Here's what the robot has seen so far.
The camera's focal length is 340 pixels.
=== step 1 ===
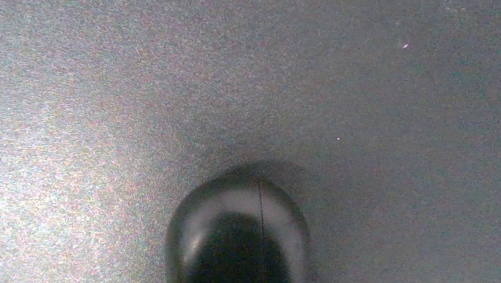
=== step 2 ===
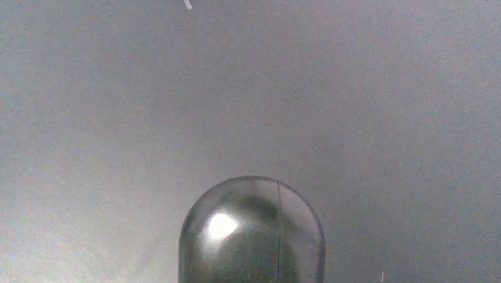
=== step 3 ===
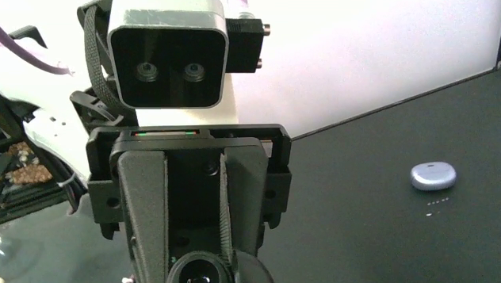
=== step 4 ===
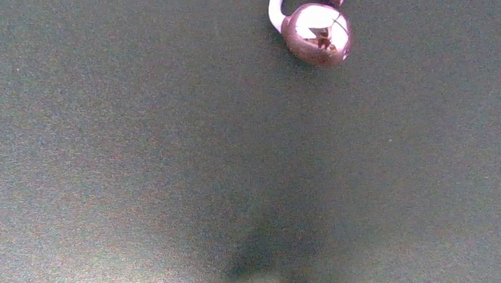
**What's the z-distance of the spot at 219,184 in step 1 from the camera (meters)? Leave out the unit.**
0.095

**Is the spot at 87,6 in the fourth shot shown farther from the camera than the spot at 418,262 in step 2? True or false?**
false

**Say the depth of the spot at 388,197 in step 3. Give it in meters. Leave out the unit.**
0.535

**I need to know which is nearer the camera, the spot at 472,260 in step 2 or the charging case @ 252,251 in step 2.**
charging case @ 252,251 in step 2

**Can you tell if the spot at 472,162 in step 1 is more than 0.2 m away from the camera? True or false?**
false

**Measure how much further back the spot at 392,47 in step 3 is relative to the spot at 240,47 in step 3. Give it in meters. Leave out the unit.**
0.589

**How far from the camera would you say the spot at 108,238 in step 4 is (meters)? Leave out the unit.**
0.104

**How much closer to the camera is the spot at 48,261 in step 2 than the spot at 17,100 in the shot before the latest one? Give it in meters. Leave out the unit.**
0.134

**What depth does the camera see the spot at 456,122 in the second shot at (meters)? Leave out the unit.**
0.367

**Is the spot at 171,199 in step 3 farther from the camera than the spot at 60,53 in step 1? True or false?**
true

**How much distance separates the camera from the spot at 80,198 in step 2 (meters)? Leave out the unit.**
0.293

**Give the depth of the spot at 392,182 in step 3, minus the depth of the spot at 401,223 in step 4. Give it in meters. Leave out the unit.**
0.449

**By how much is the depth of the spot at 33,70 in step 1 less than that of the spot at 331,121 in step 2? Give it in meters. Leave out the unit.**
0.258

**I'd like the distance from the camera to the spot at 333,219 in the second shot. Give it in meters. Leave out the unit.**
0.306

